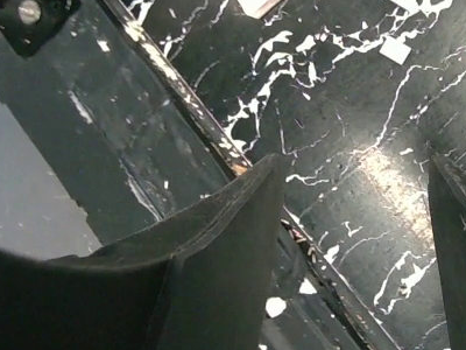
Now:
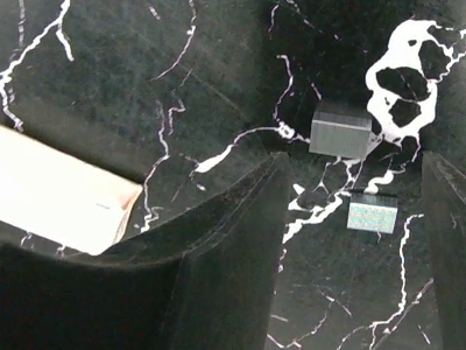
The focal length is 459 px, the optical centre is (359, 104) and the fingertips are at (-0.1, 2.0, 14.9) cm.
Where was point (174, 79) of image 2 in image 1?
out of view
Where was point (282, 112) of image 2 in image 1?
out of view
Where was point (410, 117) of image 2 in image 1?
[438, 1]
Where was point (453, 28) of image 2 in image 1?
out of view
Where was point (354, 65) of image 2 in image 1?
out of view
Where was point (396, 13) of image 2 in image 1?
out of view
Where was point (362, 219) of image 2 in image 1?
[390, 49]
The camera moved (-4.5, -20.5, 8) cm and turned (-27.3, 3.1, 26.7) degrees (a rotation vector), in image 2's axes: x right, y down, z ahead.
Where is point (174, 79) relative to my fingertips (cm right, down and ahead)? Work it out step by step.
Same point in image 1: out of view, so can't triangulate
Estimated depth ≈ 14.7 cm
Right of the camera = (x - centre x) * depth / focal length = (174 - 359) * 14.7 / 459 = -5.9 cm
Down from the camera = (y - centre y) * depth / focal length = (79 - 104) * 14.7 / 459 = -0.8 cm
From the fingertips = (right, down, depth) - fingertips = (-5.9, -0.8, 14.7) - (-0.1, 2.0, 14.9) = (-5.8, -2.8, -0.2) cm
Would closing now pinch that exact spot? no
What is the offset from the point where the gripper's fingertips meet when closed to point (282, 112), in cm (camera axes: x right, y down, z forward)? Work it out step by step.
Same point in image 1: out of view, so can't triangulate
Estimated depth ≈ 15.0 cm
Right of the camera = (x - centre x) * depth / focal length = (282 - 359) * 15.0 / 459 = -2.5 cm
Down from the camera = (y - centre y) * depth / focal length = (112 - 104) * 15.0 / 459 = 0.3 cm
From the fingertips = (right, down, depth) - fingertips = (-2.5, 0.3, 15.0) - (-0.1, 2.0, 14.9) = (-2.4, -1.7, 0.1) cm
Would closing now pinch that exact spot? maybe
